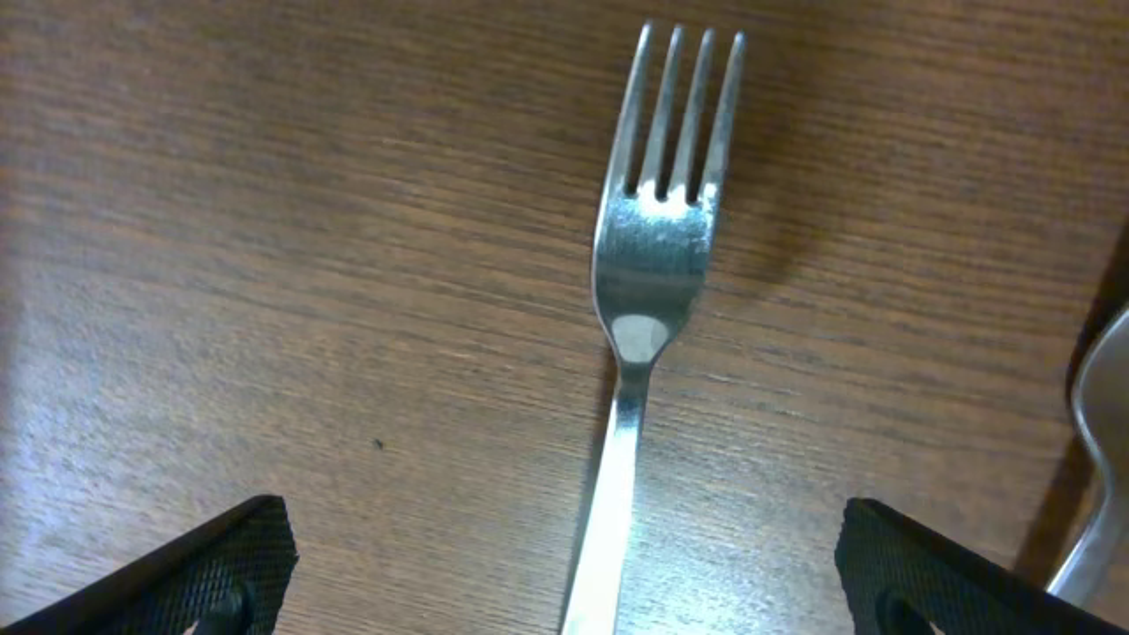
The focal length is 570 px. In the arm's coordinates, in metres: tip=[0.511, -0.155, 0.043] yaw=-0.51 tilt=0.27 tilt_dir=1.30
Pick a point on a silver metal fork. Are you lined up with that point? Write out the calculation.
Silver metal fork: pixel (653, 246)
Going straight down, the gripper lands at: (572, 423)
Offset right in the picture ≈ 0.019 m
Offset up in the picture ≈ 0.045 m
Picture right, in the arm's axes = (cos(yaw), sin(yaw)) = (cos(-0.51), sin(-0.51)) = (0.873, -0.488)
Picture up, in the arm's axes = (-sin(yaw), cos(yaw)) = (0.488, 0.873)
Move = offset right · picture right + offset up · picture up = 0.019 · (0.873, -0.488) + 0.045 · (0.488, 0.873) = (0.039, 0.030) m
New position = tip + move = (0.511, -0.155) + (0.039, 0.030) = (0.550, -0.125) m
Distance to move = √(0.039² + 0.030²) = 0.049 m
Lined up (within 0.02 m)? 0.049 ≥ 0.02, so no
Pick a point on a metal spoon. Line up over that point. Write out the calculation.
Metal spoon: pixel (1099, 390)
Going straight down, the gripper lands at: (572, 423)
Offset right in the picture ≈ 0.118 m
Offset up in the picture ≈ 0.014 m
Picture right, in the arm's axes = (cos(yaw), sin(yaw)) = (cos(-0.51), sin(-0.51)) = (0.873, -0.488)
Picture up, in the arm's axes = (-sin(yaw), cos(yaw)) = (0.488, 0.873)
Move = offset right · picture right + offset up · picture up = 0.118 · (0.873, -0.488) + 0.014 · (0.488, 0.873) = (0.110, -0.045) m
New position = tip + move = (0.511, -0.155) + (0.110, -0.045) = (0.621, -0.200) m
Distance to move = √(0.110² + (-0.045)²) = 0.119 m
Lined up before the move (within 0.02 m)? 0.119 ≥ 0.02, so no
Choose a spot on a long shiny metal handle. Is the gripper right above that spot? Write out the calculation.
Long shiny metal handle: pixel (593, 597)
Going straight down, the gripper lands at: (572, 423)
Offset right in the picture ≈ 0.007 m
Offset up in the picture ≈ -0.047 m
Picture right, in the arm's axes = (cos(yaw), sin(yaw)) = (cos(-0.51), sin(-0.51)) = (0.873, -0.488)
Picture up, in the arm's axes = (-sin(yaw), cos(yaw)) = (0.488, 0.873)
Move = offset right · picture right + offset up · picture up = 0.007 · (0.873, -0.488) + (-0.047) · (0.488, 0.873) = (-0.017, -0.044) m
New position = tip + move = (0.511, -0.155) + (-0.017, -0.044) = (0.494, -0.199) m
Distance to move = √((-0.017)² + (-0.044)²) = 0.047 m
Lined up (within 0.02 m)? 0.047 ≥ 0.02, so no
